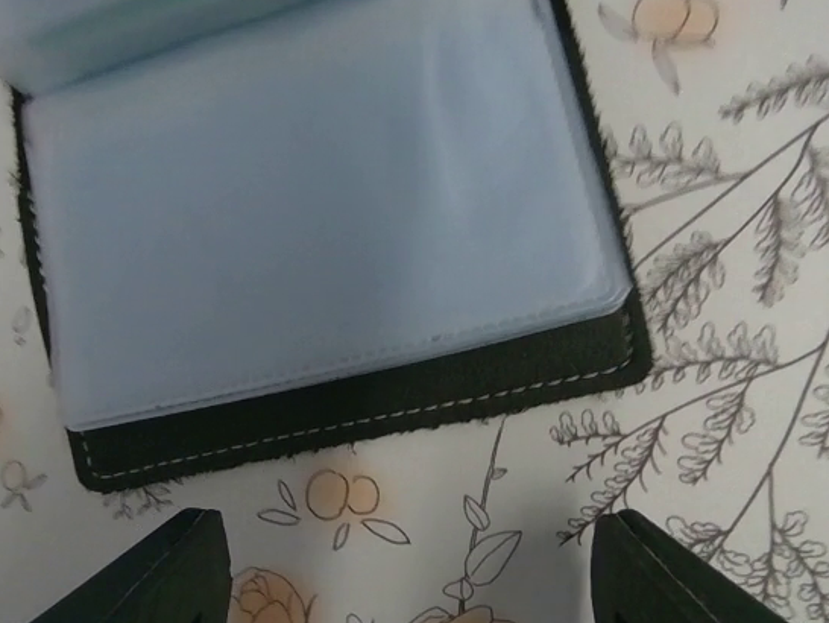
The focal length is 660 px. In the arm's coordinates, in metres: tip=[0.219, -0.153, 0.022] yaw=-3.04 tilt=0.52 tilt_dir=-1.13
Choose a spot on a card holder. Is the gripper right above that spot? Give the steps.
Card holder: at (489, 335)
Going straight down, the gripper lands at: (433, 515)
Offset right in the picture ~ 0.011 m
Offset up in the picture ~ 0.031 m
Picture right, in the arm's axes = (cos(yaw), sin(yaw)) = (cos(-3.04), sin(-3.04)) = (-0.995, -0.101)
Picture up, in the arm's axes = (-sin(yaw), cos(yaw)) = (0.101, -0.995)
Move = offset right * picture right + offset up * picture up = 0.011 * (-0.995, -0.101) + 0.031 * (0.101, -0.995) = (-0.008, -0.032) m
Goal = tip + move = (0.219, -0.153) + (-0.008, -0.032) = (0.211, -0.185) m
Distance to move = sqrt((-0.008)**2 + (-0.032)**2) = 0.033 m
Lined up (within 0.02 m)? 0.033 >= 0.02, so no
